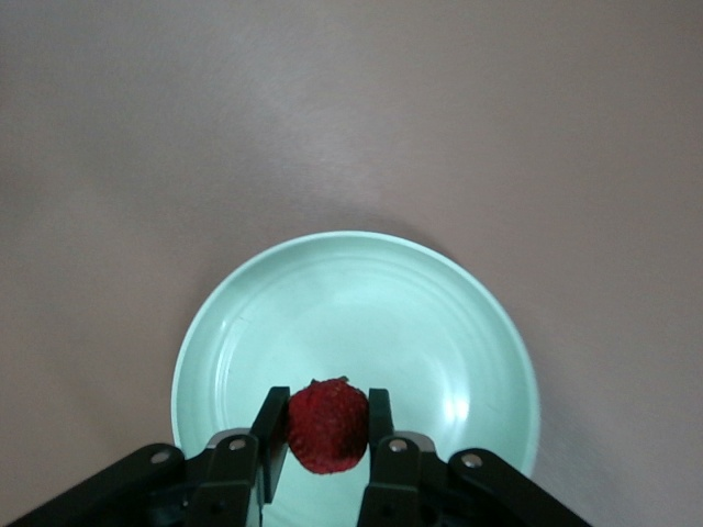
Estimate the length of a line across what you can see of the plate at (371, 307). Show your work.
Physical size ≈ 18.2 cm
Opposite edges: (184, 339), (529, 357)
Size in the image = √((529 - 184)² + (357 - 339)²) = 345 px
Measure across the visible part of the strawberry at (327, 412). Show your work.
Physical size ≈ 2.9 cm
Opposite edges: (327, 380), (327, 472)
Size in the image = 472 - 380 = 92 px
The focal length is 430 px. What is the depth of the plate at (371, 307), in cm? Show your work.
Distance from the camera = focal length × physical size / size in the image = 430 × 18.2 / 345 = 22.7 cm
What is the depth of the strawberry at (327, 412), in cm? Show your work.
Distance from the camera = focal length × physical size / size in the image = 430 × 2.9 / 92 = 13.6 cm
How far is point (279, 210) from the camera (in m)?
0.25
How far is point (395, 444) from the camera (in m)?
0.12
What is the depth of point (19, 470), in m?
0.27
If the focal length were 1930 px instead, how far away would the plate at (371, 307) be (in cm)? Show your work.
Distance from the camera = focal length × physical size / size in the image = 1930 × 18.2 / 345 = 101.8 cm
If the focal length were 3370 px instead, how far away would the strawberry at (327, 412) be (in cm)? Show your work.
Distance from the camera = focal length × physical size / size in the image = 3370 × 2.9 / 92 = 106.2 cm
